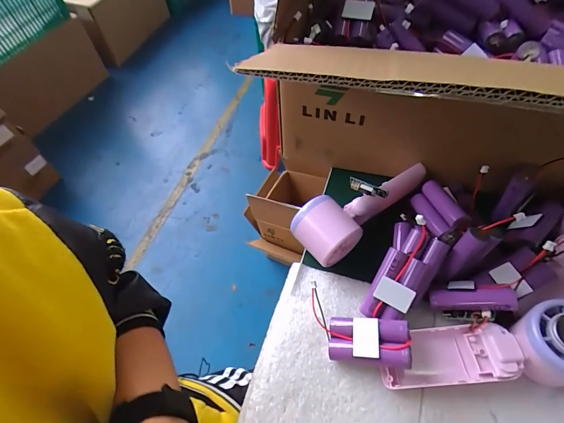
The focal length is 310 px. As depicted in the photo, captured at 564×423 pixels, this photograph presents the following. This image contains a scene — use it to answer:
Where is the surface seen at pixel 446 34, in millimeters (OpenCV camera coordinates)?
(177, -190, 337)

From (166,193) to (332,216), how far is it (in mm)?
1114

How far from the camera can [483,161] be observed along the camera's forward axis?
13.15 inches

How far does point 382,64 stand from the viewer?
0.873 ft

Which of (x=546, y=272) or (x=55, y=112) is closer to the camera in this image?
(x=546, y=272)

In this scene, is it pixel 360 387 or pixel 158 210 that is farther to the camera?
pixel 158 210

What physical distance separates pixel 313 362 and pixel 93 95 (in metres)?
1.820

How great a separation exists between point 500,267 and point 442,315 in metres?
0.073

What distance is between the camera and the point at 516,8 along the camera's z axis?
315 mm

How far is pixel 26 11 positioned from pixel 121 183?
2.645 feet

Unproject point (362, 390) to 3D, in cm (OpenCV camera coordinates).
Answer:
(6.8, 15.1, 26.3)

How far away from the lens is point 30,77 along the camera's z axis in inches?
56.76

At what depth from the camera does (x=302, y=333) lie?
290 mm

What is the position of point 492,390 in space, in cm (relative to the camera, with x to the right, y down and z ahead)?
(17.1, 14.5, 25.4)

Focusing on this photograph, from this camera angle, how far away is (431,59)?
25.2 centimetres

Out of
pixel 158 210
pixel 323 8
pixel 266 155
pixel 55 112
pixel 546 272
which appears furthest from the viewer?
pixel 55 112

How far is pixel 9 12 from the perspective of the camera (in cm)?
128.5

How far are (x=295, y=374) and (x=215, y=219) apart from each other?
3.207 ft

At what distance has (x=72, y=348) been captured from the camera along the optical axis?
0.704 feet

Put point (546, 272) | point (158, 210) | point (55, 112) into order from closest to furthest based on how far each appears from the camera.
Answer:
point (546, 272) → point (158, 210) → point (55, 112)

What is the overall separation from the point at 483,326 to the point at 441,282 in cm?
5.2

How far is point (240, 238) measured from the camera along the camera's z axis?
46.46 inches

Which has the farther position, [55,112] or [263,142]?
[55,112]
